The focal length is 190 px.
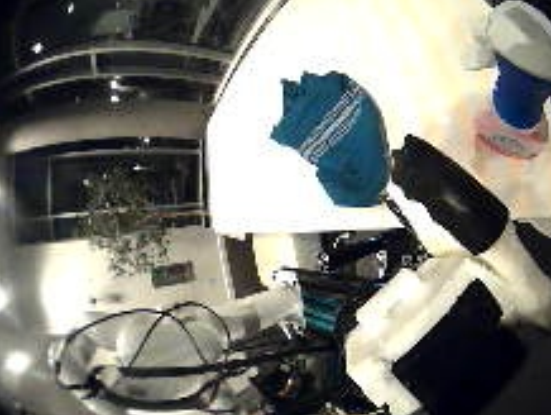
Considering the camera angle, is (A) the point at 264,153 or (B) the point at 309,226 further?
(A) the point at 264,153

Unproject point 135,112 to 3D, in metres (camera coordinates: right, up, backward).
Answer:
(-2.155, 1.429, -2.352)

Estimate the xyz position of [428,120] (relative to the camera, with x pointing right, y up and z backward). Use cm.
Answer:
(26.5, 15.8, -25.4)

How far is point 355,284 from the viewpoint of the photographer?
1.183 feet

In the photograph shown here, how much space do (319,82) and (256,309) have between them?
59.7cm

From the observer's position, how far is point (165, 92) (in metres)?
3.550

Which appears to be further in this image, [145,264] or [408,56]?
[145,264]

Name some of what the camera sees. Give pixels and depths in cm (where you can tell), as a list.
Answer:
- teal cloth (339, 132): 40.0 cm
- spray bottle (514, 87)
- plant (127, 218): 208.8 cm
- white table (413, 29)

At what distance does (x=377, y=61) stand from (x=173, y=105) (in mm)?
3309

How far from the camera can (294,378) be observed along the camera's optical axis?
1.273ft

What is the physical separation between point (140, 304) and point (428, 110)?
3703 mm

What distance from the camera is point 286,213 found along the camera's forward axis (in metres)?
0.648

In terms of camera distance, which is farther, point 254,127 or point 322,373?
point 254,127

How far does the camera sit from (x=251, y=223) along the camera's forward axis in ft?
2.958

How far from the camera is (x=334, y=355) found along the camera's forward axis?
433 mm

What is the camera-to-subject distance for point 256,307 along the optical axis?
17.61 inches

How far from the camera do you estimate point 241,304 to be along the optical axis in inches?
17.60

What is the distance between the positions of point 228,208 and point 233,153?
34.0 centimetres
